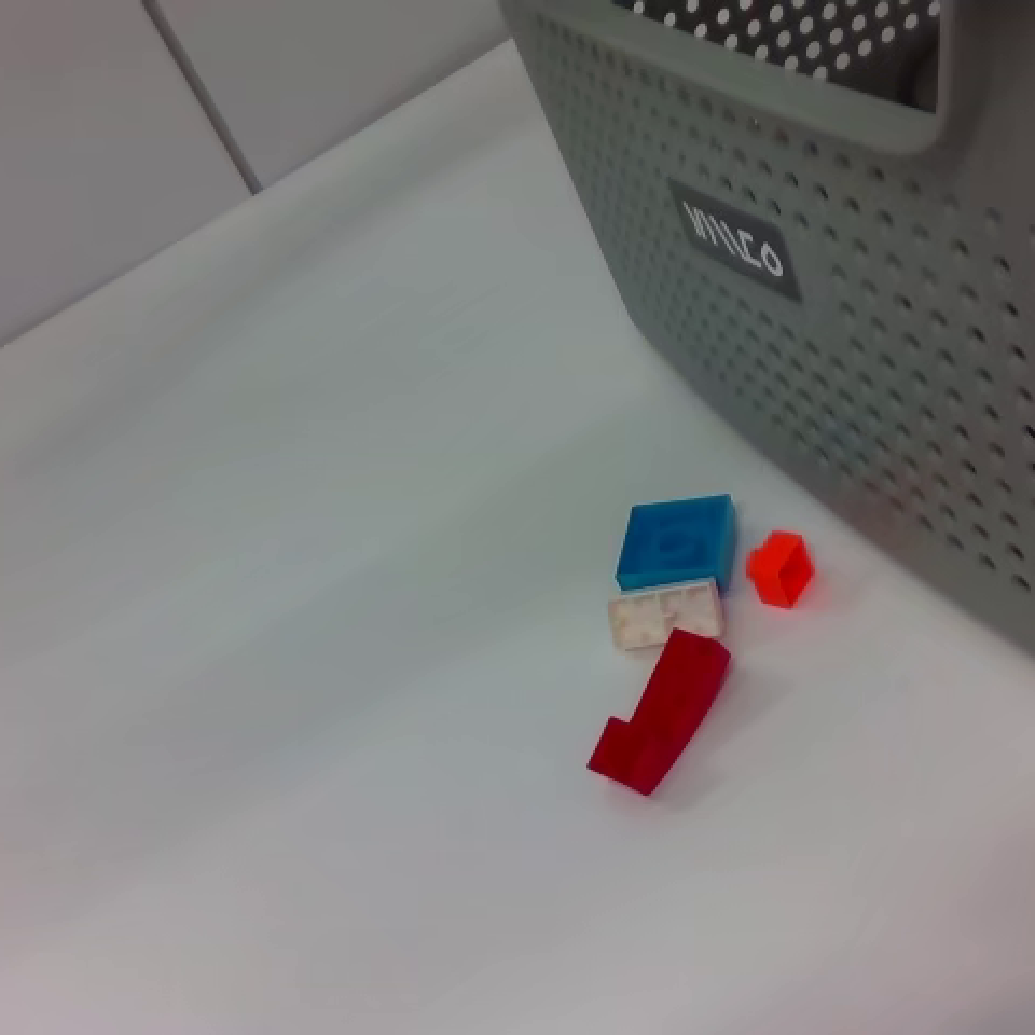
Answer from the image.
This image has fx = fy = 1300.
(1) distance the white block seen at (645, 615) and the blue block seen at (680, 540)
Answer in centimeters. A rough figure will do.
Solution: Approx. 3 cm
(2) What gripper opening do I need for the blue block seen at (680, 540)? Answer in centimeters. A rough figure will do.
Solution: Approx. 3 cm
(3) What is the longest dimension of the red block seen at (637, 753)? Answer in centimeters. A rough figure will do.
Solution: Approx. 5 cm
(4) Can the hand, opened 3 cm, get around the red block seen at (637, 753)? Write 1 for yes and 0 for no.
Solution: 1
